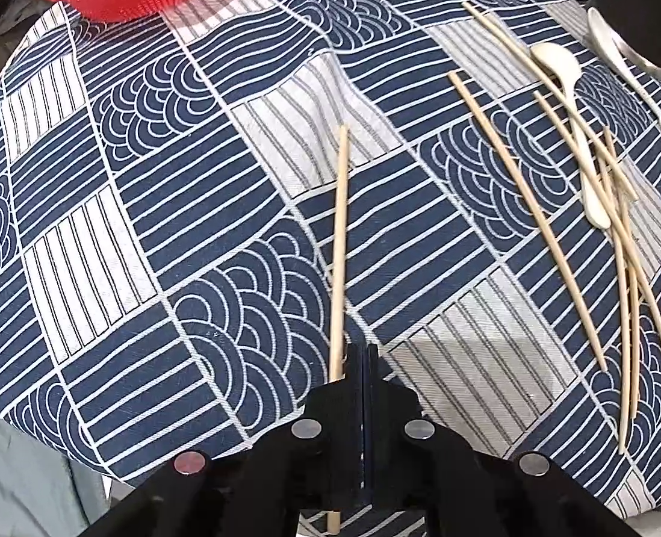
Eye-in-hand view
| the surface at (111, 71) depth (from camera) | 0.20 m |
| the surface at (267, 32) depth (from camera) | 0.20 m |
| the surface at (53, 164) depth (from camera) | 0.18 m |
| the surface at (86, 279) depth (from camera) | 0.16 m |
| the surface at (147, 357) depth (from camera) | 0.15 m |
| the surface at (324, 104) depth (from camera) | 0.19 m |
